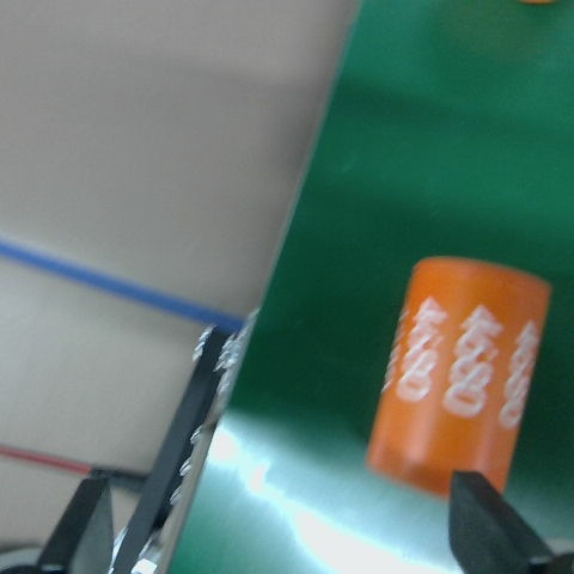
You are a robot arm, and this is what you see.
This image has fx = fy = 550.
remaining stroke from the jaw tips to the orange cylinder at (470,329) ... 3 centimeters
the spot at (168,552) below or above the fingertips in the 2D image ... below
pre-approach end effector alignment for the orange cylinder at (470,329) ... right 7 centimeters, then up 4 centimeters
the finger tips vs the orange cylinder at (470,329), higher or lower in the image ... lower
